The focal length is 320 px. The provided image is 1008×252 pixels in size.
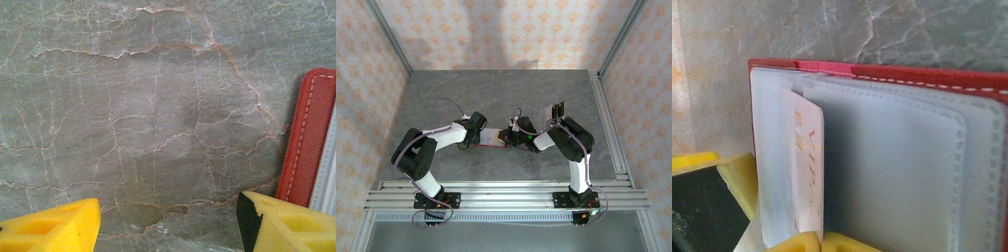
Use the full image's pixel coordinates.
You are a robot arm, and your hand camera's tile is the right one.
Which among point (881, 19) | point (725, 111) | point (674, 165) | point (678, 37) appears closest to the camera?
point (881, 19)

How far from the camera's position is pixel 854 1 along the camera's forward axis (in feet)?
0.30

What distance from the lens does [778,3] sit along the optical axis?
0.14 m

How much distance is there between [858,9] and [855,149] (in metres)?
0.04

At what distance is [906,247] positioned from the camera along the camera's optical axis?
0.249 feet

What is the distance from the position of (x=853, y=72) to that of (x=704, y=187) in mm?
103

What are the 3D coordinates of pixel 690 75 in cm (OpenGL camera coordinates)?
(-23.9, 8.1, -49.5)

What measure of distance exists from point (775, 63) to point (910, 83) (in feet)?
0.30

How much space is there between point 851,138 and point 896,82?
0.02 m

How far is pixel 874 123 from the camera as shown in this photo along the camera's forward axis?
80 mm

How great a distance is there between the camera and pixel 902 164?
0.07 m

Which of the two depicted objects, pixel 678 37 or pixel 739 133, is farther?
pixel 678 37

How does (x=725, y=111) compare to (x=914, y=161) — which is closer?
(x=914, y=161)

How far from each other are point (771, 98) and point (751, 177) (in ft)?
0.20

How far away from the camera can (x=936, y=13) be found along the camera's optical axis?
0.07m

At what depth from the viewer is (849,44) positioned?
0.312 ft

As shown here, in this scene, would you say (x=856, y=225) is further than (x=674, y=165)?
No

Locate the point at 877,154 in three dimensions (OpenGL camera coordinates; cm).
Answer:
(0.9, -0.7, -8.1)

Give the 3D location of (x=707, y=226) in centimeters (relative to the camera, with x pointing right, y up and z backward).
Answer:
(-6.5, -4.9, -15.1)

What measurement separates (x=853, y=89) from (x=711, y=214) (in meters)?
0.11

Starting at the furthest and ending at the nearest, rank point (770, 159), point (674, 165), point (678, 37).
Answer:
point (678, 37) > point (674, 165) > point (770, 159)

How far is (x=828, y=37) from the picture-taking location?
10.5cm

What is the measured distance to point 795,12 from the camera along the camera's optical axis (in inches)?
4.91
